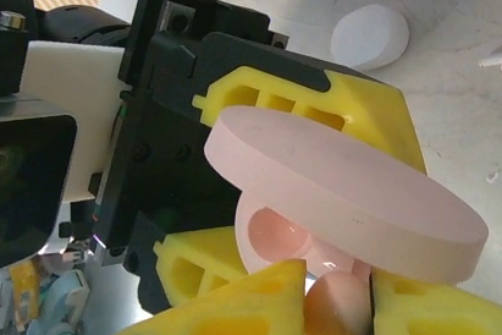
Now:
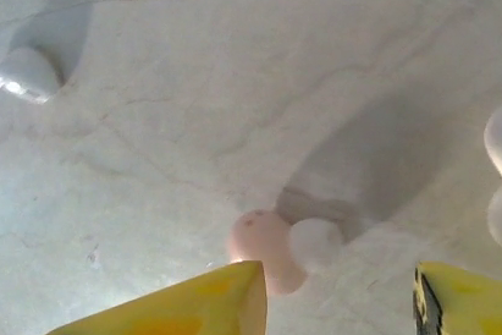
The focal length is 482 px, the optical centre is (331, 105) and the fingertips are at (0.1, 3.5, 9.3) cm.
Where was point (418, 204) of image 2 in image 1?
out of view
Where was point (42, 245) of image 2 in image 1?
[452, 158]
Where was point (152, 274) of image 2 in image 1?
out of view
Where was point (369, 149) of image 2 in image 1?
out of view
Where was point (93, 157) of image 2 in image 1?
out of view
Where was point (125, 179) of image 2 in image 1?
out of view
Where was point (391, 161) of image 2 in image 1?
out of view
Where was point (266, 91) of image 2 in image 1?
out of view
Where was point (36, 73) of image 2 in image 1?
out of view
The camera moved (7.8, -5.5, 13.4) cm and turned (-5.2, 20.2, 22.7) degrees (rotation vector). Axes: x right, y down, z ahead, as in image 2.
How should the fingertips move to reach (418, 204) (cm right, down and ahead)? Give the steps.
Match in image 1: out of view, so can't triangulate
Estimated depth ~ 10.3 cm
Right of the camera = (x - centre x) * depth / focal length = (418 - 331) * 10.3 / 482 = 1.9 cm
Down from the camera = (y - centre y) * depth / focal length = (204 - 105) * 10.3 / 482 = 2.1 cm
Offset = (right, down, depth) - fingertips = (1.9, 2.1, 10.3) - (0.1, 3.5, 9.3) = (1.8, -1.4, 1.0) cm
Would closing now pinch that exact spot? no
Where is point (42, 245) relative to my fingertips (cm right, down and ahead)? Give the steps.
Match in image 1: (452, 158)
Lens distortion: small
With the camera's turn undone = (452, 158) rotated by (5.2, -20.2, -22.7) degrees = (286, 98)
Disparity in x = 286 - 42 = 244 px
Pixels from centre = 286 - 331 = -45 px
Depth = (focal length * move right - pixels from centre * move ahead) / disparity = (482 * 7.8 - (-45) * 13.4) / 244 = (3759.6 - (-603)) / 244 = 4362.6 / 244 = 17.9 cm
Right of the camera ~ -10.9 cm
Down from the camera ~ 5.2 cm
Offset = (right, down, depth) - fingertips = (-10.9, 5.2, 17.9) - (0.1, 3.5, 9.3) = (-11.0, 1.7, 8.6) cm
Would closing now pinch that exact spot? no
